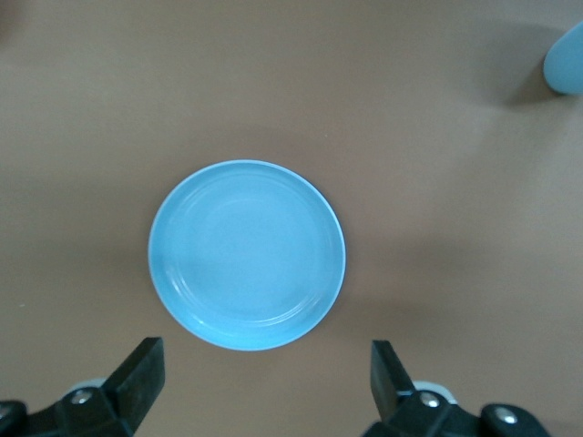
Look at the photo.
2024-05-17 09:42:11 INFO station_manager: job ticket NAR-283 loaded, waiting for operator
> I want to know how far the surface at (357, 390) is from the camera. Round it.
Depth: 0.40 m.
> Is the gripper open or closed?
The gripper is open, with its two fingers held wide apart.
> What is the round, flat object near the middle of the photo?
A plate
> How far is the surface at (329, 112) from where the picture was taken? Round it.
I'd say 0.35 m.
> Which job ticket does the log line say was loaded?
The log line says job ticket NAR-283 was loaded.
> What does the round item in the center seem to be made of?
Smooth, shiny plastic
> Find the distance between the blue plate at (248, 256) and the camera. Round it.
About 0.37 m.
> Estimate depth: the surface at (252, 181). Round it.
Roughly 0.36 m from the viewpoint.
